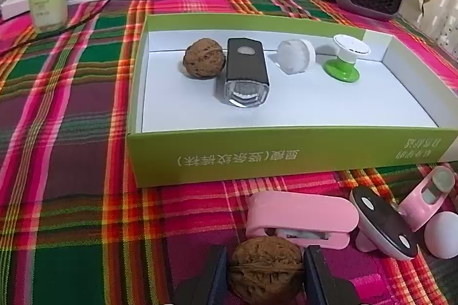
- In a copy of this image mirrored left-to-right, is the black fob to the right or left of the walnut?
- Left
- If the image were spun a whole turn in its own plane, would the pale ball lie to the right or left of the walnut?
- Right
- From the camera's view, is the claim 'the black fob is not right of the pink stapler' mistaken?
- Yes
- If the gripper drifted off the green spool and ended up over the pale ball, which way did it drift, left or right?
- Right
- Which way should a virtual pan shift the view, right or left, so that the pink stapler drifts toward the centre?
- Right
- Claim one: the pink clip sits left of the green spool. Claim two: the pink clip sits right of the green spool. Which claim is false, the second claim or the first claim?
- The first claim
